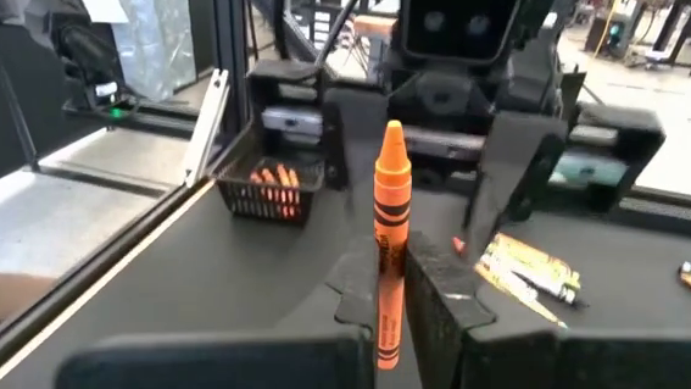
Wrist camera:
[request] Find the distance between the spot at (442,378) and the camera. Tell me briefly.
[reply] Its depth is about 7.2 centimeters.
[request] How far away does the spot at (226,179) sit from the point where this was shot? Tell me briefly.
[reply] Maybe 39.1 centimeters.
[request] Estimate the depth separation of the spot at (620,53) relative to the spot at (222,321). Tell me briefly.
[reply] About 428.2 centimeters further away.
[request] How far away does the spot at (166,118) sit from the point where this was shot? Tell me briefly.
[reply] I'd say 59.3 centimeters.
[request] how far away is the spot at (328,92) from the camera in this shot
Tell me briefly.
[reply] Roughly 16.8 centimeters.
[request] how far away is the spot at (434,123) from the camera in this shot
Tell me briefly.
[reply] It's 18.5 centimeters away.
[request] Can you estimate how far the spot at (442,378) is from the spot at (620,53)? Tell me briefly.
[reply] My estimate is 583.6 centimeters.
